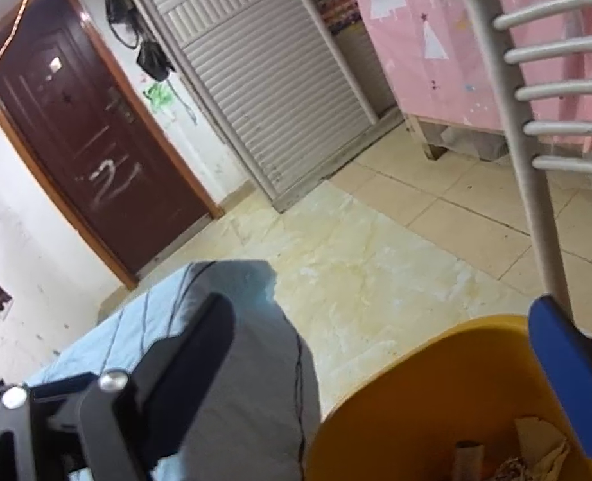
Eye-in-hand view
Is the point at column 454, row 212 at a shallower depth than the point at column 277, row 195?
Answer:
Yes.
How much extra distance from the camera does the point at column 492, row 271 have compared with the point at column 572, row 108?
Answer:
About 0.28 meters.
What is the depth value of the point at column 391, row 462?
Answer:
About 0.33 meters.
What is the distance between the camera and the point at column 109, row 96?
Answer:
About 2.25 meters.
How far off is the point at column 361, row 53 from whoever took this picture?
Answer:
About 2.04 meters.
